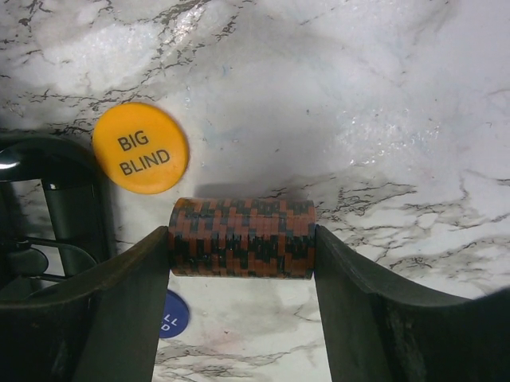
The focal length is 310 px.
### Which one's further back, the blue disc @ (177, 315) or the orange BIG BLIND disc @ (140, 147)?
That would be the blue disc.

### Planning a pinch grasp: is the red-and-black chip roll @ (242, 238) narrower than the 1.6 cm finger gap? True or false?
False.

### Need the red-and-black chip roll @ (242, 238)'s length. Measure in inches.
2.5 in or so.

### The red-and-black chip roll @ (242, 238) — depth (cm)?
I'd estimate 13.5 cm.

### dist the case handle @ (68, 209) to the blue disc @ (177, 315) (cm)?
Approximately 10.3 cm.

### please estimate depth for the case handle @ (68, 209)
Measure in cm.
Depth: 15.7 cm.

